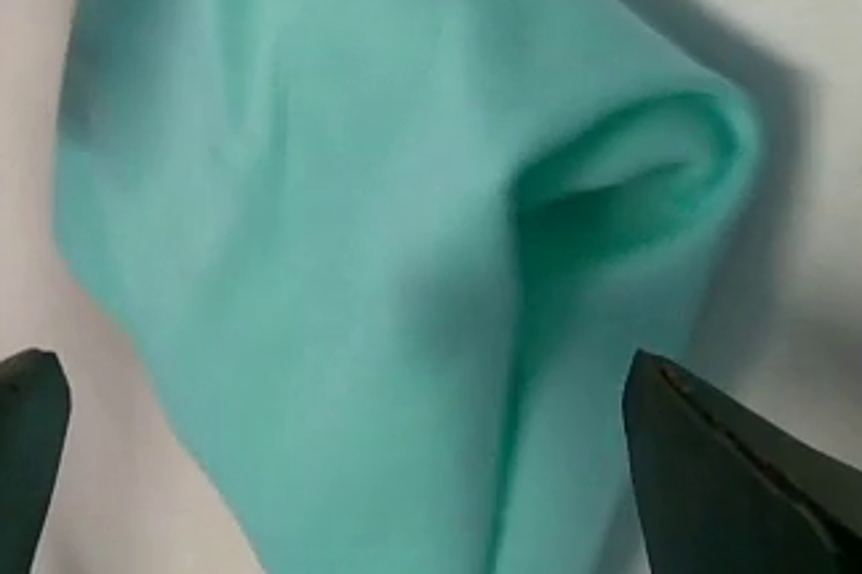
how far ahead along the gripper direction is the shirt located at [390, 319]
(in m) 0.040 m
